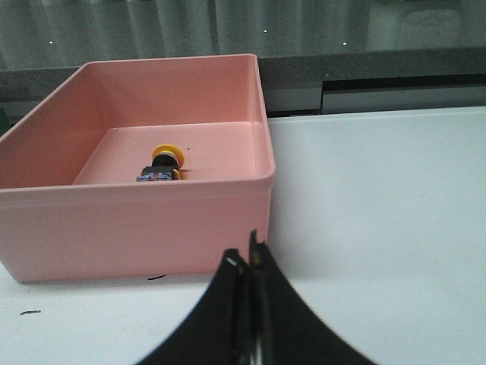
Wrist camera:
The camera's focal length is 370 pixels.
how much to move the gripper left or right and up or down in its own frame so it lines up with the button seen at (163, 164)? left 9.2 centimetres; down 6.7 centimetres
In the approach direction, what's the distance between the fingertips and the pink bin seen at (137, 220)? about 15.3 centimetres
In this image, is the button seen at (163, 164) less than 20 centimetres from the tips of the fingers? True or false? false
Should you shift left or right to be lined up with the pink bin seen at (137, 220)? left
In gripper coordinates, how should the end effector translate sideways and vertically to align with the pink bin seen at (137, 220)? left 8.1 centimetres; down 6.1 centimetres
